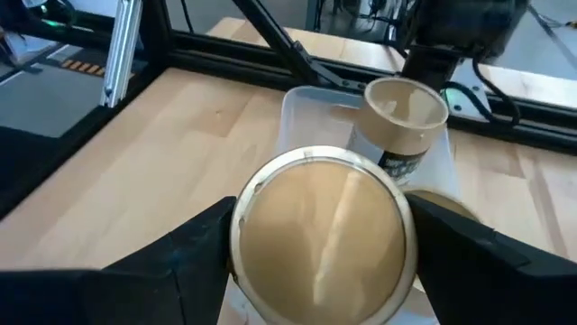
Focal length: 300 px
Distance from the claw tips to the tan cork-coloured cylinder near <320, 236> is estimated at 2 centimeters.
